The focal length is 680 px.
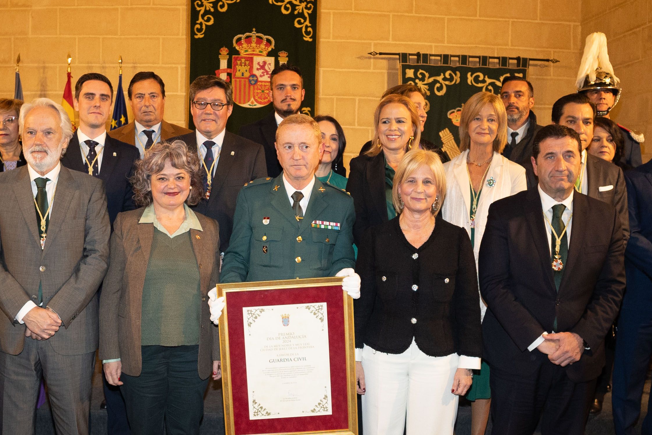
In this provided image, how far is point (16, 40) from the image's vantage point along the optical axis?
6.82m

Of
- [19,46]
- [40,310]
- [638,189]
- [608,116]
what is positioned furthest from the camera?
[19,46]

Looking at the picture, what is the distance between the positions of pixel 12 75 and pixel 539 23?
5716 mm

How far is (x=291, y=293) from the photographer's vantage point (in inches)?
105

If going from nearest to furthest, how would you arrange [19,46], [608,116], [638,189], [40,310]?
1. [40,310]
2. [638,189]
3. [608,116]
4. [19,46]

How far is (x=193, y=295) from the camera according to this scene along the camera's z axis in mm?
2758

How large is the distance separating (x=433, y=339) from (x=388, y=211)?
2.40ft

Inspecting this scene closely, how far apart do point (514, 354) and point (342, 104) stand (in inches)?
191

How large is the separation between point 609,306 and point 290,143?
151 cm

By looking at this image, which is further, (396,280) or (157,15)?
(157,15)

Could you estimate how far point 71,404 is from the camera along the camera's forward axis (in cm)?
270

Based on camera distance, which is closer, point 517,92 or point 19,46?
point 517,92

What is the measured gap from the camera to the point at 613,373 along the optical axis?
3746 millimetres

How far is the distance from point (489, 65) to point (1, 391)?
6.22 m

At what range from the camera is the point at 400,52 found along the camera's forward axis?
7427 millimetres

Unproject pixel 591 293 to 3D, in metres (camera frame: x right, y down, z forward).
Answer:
(1.11, 0.32, 3.06)

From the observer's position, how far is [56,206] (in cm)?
271

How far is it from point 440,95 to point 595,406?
4.18 m

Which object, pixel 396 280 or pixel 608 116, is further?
pixel 608 116

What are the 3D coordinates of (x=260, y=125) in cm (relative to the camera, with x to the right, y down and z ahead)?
(-41, -57, 416)

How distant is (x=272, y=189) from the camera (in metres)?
2.87

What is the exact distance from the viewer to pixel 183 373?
2.78m

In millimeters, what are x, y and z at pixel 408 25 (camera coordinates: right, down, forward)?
(855, -2058, 7454)
